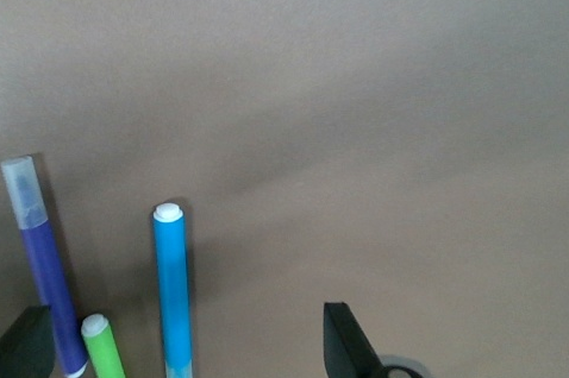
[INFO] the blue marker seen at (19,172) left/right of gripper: left
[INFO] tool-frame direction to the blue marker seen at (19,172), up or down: up
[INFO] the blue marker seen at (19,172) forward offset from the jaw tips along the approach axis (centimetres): 8
